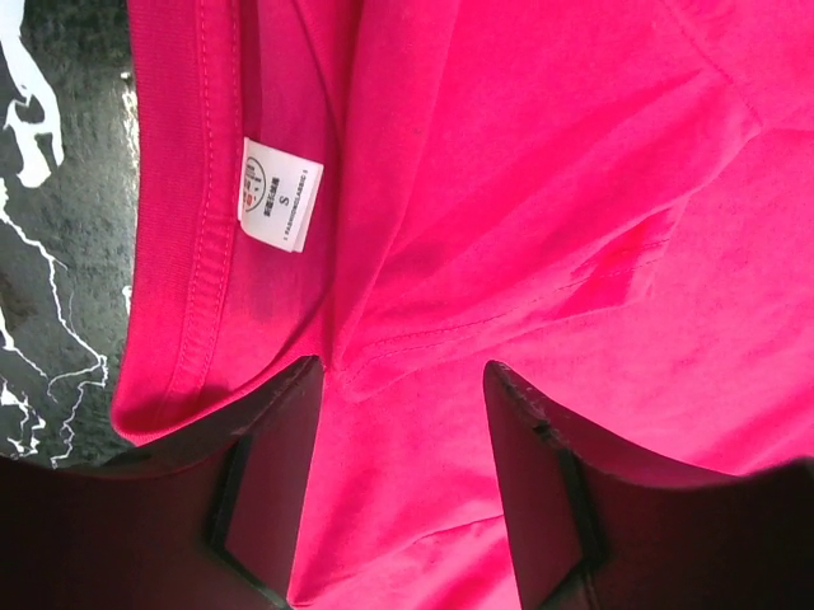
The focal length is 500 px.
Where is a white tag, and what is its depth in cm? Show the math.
Pixel: (281, 181)
Edge pixels: (262, 240), (284, 153)
Apparent size = √((284 − 262)² + (240 − 153)²) = 90 px
True size ≈ 2.5 cm
Depth = focal length × true size ÷ apparent size = 500 × 2.5 ÷ 90 = 13.9 cm
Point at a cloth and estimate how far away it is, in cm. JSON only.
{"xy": [566, 187], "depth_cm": 16.9}
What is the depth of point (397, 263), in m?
0.17
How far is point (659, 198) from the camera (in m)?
0.17
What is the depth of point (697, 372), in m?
0.24
